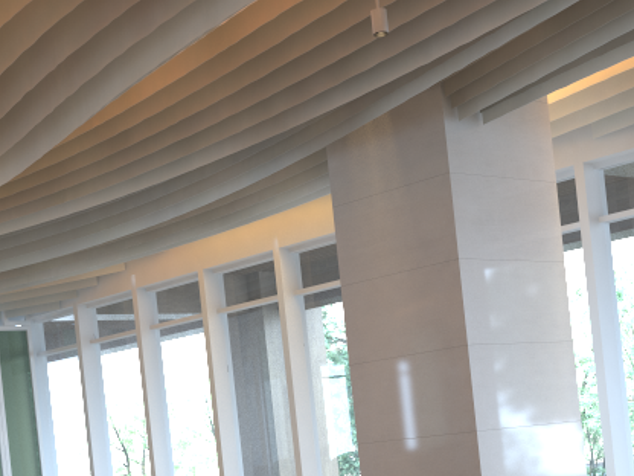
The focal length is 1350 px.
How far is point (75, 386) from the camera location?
18.4 meters

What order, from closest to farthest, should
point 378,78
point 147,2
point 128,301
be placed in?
1. point 147,2
2. point 378,78
3. point 128,301

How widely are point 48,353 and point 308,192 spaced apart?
783cm

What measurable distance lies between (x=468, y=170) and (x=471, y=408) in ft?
5.73

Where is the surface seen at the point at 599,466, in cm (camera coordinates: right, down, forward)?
(255, 204, 1202)

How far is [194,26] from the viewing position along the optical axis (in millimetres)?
7553

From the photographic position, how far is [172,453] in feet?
55.0

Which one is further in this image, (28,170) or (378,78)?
(28,170)

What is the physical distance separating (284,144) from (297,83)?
4.79 ft

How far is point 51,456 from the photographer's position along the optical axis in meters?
18.8

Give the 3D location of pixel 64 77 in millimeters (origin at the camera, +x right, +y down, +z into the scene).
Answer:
(-1573, -983, 8711)

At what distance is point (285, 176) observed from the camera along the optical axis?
482 inches

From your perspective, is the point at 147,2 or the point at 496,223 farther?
the point at 496,223

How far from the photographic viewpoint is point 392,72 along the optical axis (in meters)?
8.78

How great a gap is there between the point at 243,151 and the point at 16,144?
1.93 meters

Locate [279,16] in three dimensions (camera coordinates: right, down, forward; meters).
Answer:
(-0.24, -1.38, 8.88)

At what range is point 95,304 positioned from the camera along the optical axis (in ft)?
58.9

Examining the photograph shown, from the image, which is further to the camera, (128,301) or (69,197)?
(128,301)

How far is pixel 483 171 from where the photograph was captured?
33.4ft

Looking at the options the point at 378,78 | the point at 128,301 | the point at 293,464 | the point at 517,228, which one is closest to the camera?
the point at 378,78

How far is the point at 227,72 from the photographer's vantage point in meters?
9.43

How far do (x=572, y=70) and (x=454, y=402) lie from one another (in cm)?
244

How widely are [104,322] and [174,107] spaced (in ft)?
26.6
